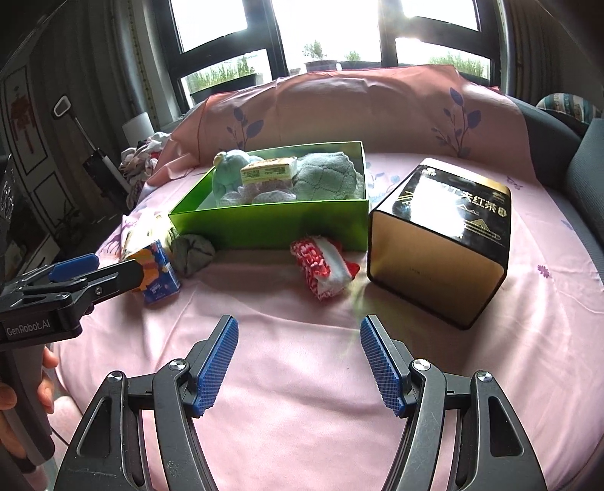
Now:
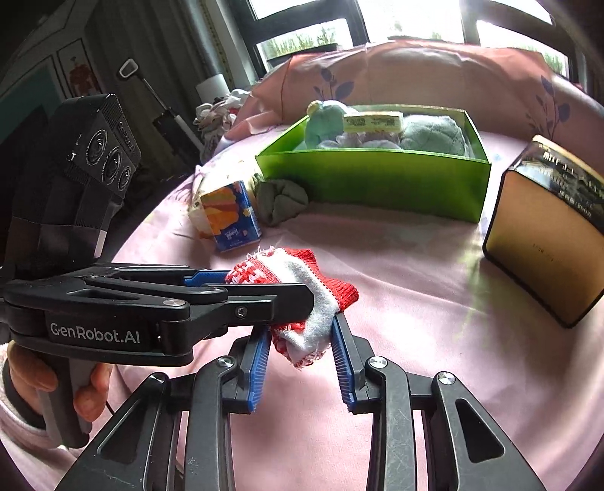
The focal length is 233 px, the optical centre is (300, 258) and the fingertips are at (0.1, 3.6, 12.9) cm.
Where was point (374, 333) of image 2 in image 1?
[272, 360]
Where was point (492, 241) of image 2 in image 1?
[375, 269]
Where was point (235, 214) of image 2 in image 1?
[156, 271]
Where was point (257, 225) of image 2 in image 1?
[175, 278]
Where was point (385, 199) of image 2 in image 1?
[281, 243]
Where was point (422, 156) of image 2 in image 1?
[306, 204]
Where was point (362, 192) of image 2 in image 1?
[262, 238]
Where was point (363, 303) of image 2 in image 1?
[262, 337]
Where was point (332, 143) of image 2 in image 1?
[234, 194]
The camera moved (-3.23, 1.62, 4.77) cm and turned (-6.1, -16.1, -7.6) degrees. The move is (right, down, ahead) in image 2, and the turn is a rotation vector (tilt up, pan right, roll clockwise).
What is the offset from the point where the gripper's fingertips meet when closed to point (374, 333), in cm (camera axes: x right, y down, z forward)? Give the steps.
Match in image 1: (272, 360)
Lens distortion: too large to triangulate
Depth by eye ≈ 15.4 cm
Right of the camera ≈ 5.3 cm
Down from the camera ≈ 5.3 cm
From the fingertips = (right, down, depth) - fingertips = (5.3, 5.3, 15.4) - (0.1, 3.6, 12.9) = (5.2, 1.7, 2.5) cm
Between the fingers? no
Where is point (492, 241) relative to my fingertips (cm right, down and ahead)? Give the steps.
Match in image 1: (375, 269)
Lens distortion: too large to triangulate
Depth by eye ≈ 14.9 cm
Right of the camera ≈ 16.4 cm
Down from the camera ≈ -1.5 cm
From the fingertips = (right, down, depth) - fingertips = (16.4, -1.5, 14.9) - (0.1, 3.6, 12.9) = (16.3, -5.1, 2.0) cm
Between the fingers? no
